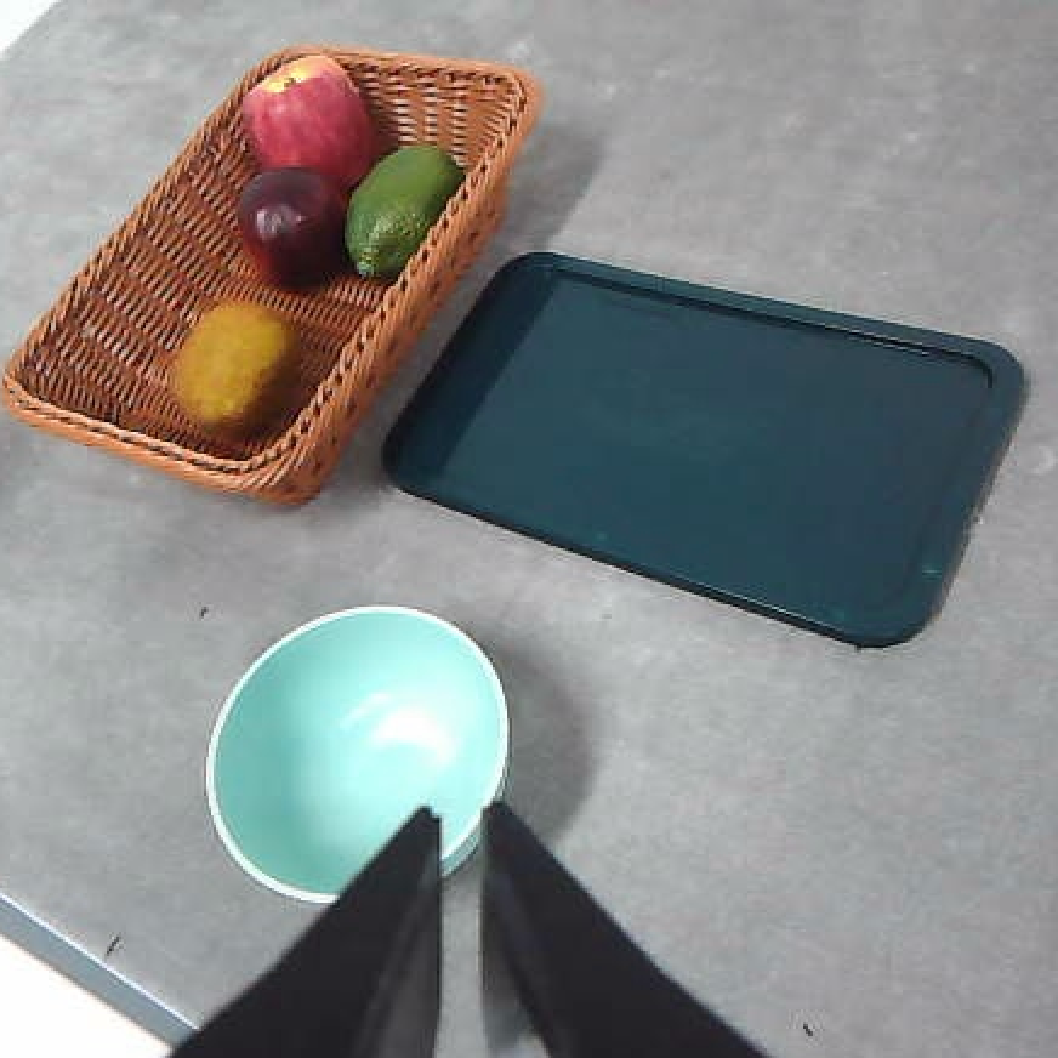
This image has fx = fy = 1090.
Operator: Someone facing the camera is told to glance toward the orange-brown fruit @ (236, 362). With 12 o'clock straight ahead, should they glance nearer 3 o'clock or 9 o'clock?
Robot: 3 o'clock
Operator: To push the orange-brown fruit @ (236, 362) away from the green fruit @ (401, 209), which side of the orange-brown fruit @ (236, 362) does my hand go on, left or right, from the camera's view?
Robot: right
